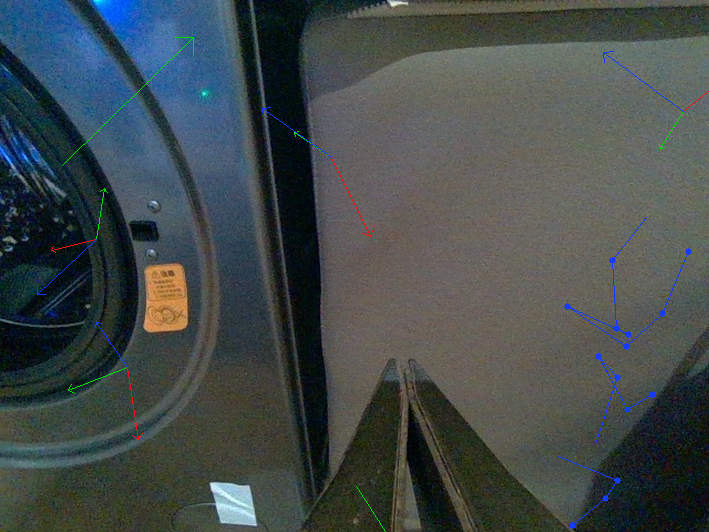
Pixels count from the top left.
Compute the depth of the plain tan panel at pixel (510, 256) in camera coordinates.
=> Around 0.30 m.
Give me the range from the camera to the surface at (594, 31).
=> I'd say 0.23 m.
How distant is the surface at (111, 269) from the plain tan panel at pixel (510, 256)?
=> About 0.28 m, straight-line.
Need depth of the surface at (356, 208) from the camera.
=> I'd estimate 0.29 m.
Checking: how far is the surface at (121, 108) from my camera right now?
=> Maybe 0.25 m.
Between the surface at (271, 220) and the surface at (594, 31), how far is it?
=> My estimate is 0.21 m.
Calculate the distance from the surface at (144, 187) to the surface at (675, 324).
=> They're about 0.38 m apart.
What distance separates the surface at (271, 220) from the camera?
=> Approximately 0.29 m.
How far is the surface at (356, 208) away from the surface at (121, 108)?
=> 0.15 m or so.
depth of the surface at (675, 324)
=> 0.32 m.
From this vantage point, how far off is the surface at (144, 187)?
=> It's about 0.27 m away.
